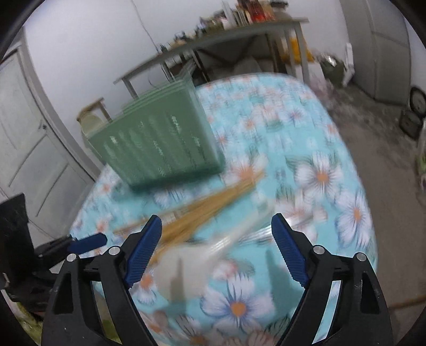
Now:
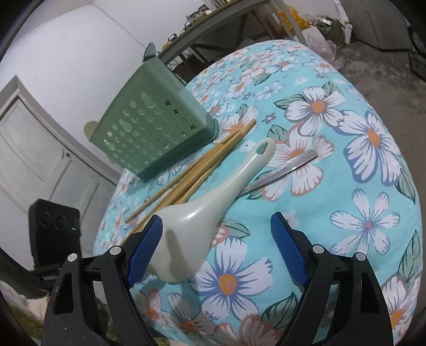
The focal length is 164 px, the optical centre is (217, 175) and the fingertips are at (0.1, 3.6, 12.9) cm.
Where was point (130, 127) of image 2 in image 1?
[139, 140]
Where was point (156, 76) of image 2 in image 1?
[190, 104]
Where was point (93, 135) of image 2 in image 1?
[94, 136]
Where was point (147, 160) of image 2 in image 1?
[145, 176]
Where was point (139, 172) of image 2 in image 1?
[132, 183]
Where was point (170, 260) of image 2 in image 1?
[181, 286]
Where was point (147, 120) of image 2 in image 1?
[160, 140]
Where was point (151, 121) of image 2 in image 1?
[164, 141]
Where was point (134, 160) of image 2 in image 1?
[131, 171]
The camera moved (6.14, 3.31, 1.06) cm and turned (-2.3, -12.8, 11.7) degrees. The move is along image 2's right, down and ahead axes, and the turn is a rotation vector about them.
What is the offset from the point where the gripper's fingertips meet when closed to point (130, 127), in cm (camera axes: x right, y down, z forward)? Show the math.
In image 1: (139, 140)
Lens distortion: too large to triangulate
Depth by eye ≈ 20.9 cm
Right of the camera ≈ -12.8 cm
Down from the camera ≈ -7.0 cm
From the fingertips = (right, down, depth) - fingertips = (-12.8, -7.0, 20.9) - (0.1, 3.6, 12.9) = (-12.9, -10.6, 8.0) cm
Would the fingertips close on that exact spot? no
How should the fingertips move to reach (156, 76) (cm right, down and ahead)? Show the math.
In image 1: (190, 104)
Lens distortion: too large to triangulate
Depth by eye ≈ 15.9 cm
Right of the camera ≈ -7.2 cm
Down from the camera ≈ -11.6 cm
From the fingertips = (right, down, depth) - fingertips = (-7.2, -11.6, 15.9) - (0.1, 3.6, 12.9) = (-7.3, -15.2, 3.0) cm
Would the fingertips close on that exact spot? no
